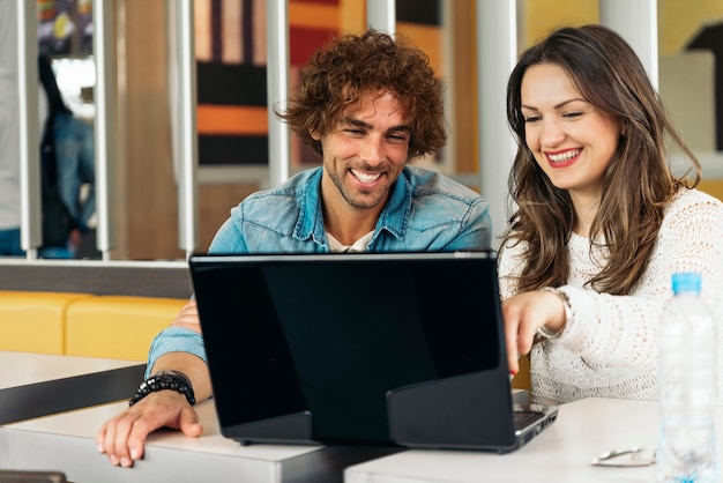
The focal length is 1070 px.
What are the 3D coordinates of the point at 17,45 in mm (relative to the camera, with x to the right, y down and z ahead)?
(-1205, -686, 3756)

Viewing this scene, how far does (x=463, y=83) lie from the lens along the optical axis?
6.62m

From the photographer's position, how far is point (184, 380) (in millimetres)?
1695

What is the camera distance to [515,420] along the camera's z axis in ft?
4.59

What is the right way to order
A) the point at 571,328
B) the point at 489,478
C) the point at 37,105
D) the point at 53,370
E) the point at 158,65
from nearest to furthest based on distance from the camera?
the point at 489,478 → the point at 571,328 → the point at 53,370 → the point at 37,105 → the point at 158,65

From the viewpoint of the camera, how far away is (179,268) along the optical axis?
3236 millimetres

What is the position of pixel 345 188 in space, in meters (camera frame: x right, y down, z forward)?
(-0.03, -0.11, 2.24)

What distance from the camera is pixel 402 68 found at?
221 cm

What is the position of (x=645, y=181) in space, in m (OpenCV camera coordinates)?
(0.53, -0.11, 2.02)

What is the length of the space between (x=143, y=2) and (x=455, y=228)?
3.90 metres

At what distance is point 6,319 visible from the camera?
329cm

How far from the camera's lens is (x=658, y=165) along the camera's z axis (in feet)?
6.66

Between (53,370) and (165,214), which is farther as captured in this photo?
(165,214)

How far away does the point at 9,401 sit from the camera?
6.72ft

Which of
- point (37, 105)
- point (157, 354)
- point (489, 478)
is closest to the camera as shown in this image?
point (489, 478)

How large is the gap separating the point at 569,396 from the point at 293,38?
171 cm

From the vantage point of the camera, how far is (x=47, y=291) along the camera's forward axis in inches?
144

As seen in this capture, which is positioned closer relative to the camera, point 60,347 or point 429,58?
point 429,58

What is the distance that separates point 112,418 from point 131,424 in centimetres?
9

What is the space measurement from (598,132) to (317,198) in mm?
605

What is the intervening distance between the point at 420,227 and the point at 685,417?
1075 millimetres

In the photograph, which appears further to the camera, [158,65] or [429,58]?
[158,65]

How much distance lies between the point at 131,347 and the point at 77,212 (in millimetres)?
1586
